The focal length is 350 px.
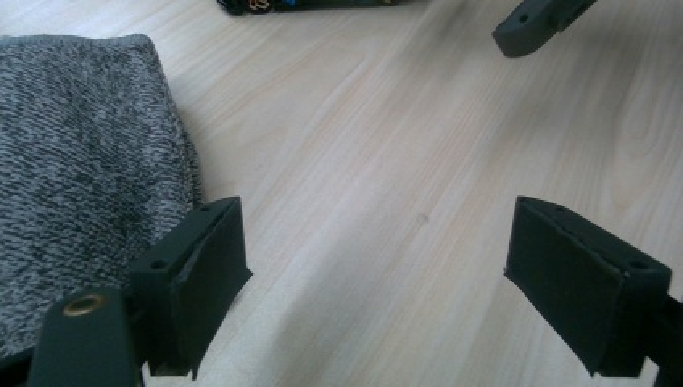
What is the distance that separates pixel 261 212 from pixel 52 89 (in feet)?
0.32

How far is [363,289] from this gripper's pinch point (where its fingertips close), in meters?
0.05

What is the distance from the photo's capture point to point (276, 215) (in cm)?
16.5

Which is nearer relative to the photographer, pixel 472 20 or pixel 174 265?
pixel 174 265

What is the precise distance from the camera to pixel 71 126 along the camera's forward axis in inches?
5.32

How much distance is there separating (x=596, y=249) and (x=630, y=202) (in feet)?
0.47

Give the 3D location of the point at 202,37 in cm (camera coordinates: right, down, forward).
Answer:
(-8.8, -9.9, 22.0)

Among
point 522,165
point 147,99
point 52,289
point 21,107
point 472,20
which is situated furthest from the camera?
point 472,20

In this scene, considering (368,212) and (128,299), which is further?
(368,212)

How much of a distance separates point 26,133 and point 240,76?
0.11 meters

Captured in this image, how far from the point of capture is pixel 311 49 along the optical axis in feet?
0.72

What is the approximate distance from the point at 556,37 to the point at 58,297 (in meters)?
0.30

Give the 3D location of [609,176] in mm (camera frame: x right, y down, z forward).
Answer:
(141, -9, 182)

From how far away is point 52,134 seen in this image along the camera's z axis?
0.13m

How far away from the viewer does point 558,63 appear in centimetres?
22.1

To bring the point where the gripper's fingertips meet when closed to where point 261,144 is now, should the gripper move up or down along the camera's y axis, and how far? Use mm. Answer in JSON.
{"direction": "up", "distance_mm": 33}

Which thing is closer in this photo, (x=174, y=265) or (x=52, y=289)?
(x=174, y=265)

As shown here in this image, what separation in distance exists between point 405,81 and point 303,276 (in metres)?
0.13

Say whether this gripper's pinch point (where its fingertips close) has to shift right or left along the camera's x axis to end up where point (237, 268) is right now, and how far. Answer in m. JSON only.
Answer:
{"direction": "left", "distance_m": 0.037}

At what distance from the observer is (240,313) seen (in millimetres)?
144

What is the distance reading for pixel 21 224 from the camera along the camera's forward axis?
113 mm

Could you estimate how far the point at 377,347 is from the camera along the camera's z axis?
14.0cm

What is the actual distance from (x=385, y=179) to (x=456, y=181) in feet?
0.12

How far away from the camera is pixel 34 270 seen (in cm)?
11.0

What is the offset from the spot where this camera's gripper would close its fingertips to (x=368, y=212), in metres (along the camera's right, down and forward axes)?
(0.003, 0.001, 0.054)

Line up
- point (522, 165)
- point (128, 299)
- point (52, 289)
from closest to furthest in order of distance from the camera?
point (128, 299)
point (52, 289)
point (522, 165)

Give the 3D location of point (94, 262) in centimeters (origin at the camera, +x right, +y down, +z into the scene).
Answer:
(-8.4, 2.3, 11.8)
